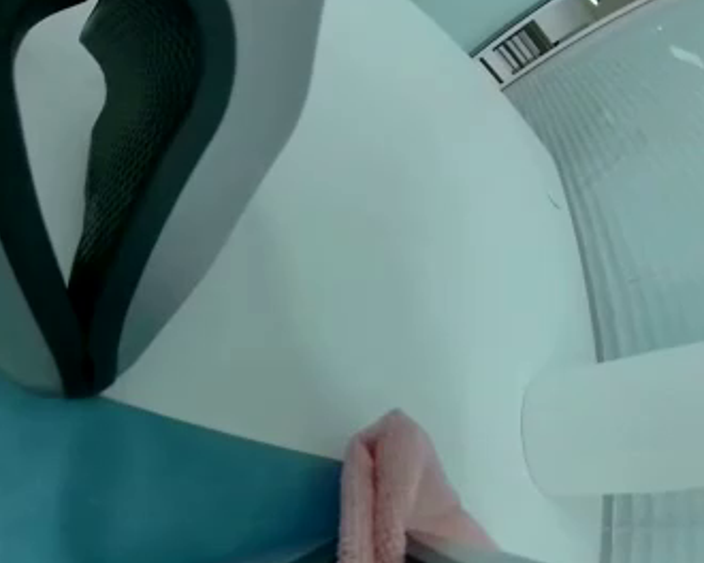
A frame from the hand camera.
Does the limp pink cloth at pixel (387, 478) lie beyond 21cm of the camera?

no

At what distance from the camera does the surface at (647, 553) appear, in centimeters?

Depth: 17.3cm.

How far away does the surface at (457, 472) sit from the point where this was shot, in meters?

0.139m from the camera.

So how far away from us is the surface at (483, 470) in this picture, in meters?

The depth is 0.150m.

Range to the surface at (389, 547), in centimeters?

7.6cm, roughly.

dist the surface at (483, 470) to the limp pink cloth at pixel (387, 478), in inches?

Looks like 3.5in.

